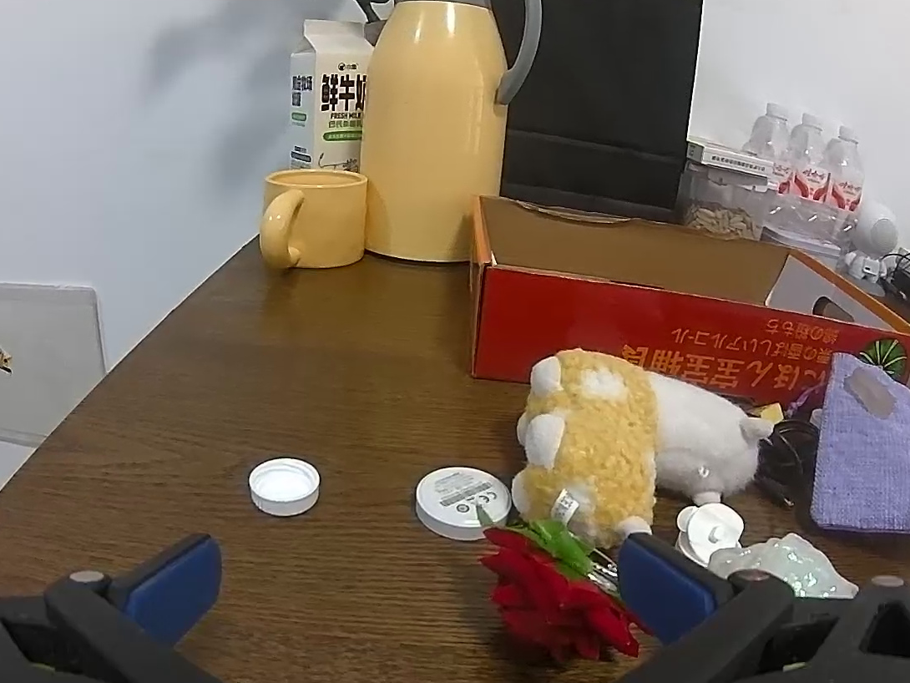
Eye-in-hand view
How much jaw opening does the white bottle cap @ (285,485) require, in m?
Roughly 0.030 m.

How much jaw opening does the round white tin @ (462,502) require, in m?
Roughly 0.041 m.

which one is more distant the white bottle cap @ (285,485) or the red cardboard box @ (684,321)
The farther one is the red cardboard box.

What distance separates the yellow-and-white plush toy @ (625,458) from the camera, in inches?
Approximately 9.1 in.

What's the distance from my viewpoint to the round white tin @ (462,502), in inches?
It's about 10.1 in away.

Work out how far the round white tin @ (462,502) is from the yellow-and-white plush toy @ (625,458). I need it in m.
About 0.070 m, straight-line.

